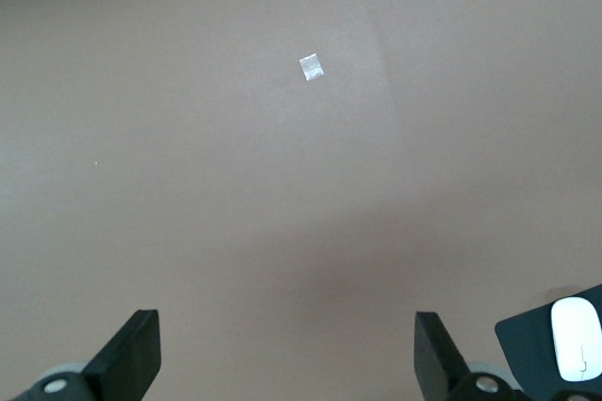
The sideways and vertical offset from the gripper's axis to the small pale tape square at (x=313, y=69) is 0.7 cm right and 14.2 cm up.
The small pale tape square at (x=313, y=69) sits 44.3 cm from the gripper's fingertips.
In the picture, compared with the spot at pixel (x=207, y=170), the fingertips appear lower.
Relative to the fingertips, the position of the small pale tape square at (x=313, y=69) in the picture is higher.
